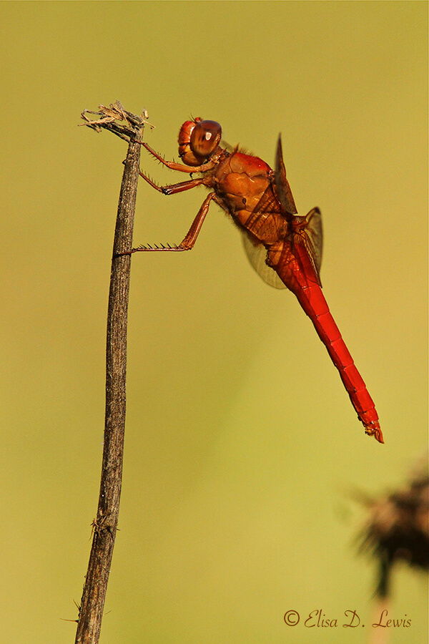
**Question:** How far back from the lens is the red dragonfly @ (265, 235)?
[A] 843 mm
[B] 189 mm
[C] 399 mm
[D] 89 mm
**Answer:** D

